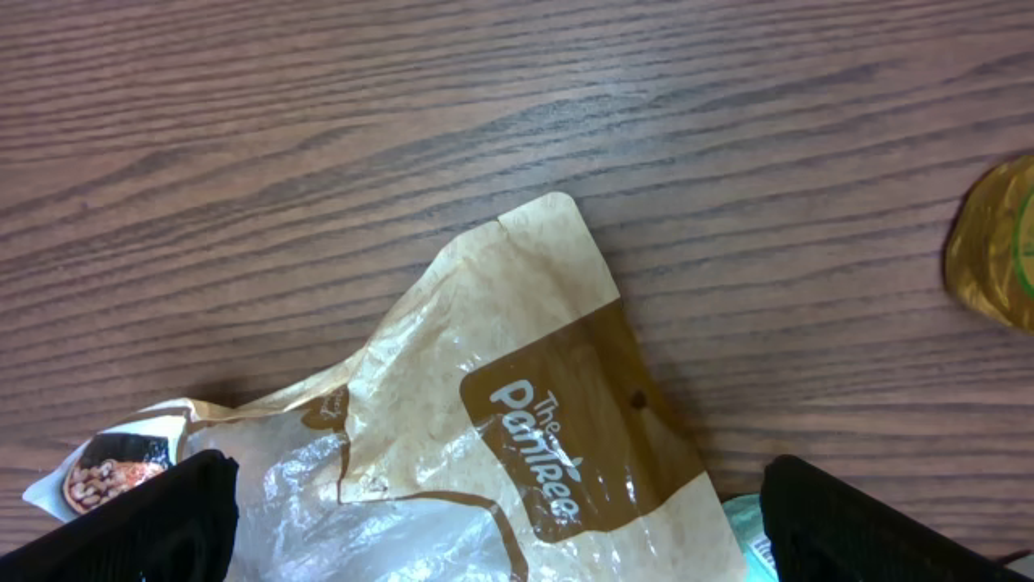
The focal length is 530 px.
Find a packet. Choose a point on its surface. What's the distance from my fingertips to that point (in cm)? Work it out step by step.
Where the fingertips would meet: at (511, 481), depth ~ 9.5 cm
Packet: at (989, 256), depth ~ 16.7 cm
Forward = object depth - fingertip depth = 16.7 - 9.5 = 7.2 cm
Right of the fingertips ~ 15.3 cm
Down from the fingertips ~ -4.5 cm
Total distance = sqrt(forward**2 + right**2 + down**2) = sqrt(7.2**2 + 15.3**2 + (-4.5)**2) = 17.5 cm
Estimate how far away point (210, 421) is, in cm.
19.2
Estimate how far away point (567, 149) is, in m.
0.195
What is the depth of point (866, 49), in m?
0.179
